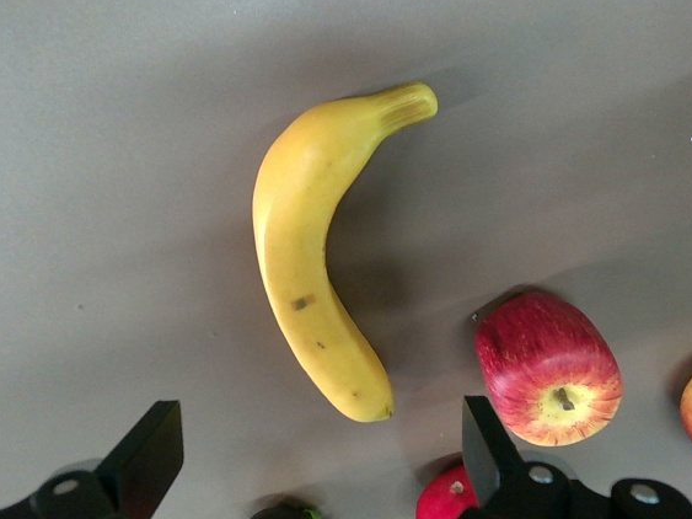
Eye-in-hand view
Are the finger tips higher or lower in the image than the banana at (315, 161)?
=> lower
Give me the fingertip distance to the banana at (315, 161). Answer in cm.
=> 10 cm
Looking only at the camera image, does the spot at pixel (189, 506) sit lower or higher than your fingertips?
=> lower
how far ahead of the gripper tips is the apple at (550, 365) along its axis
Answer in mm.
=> 56 mm
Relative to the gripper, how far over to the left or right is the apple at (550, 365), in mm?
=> right: 101 mm
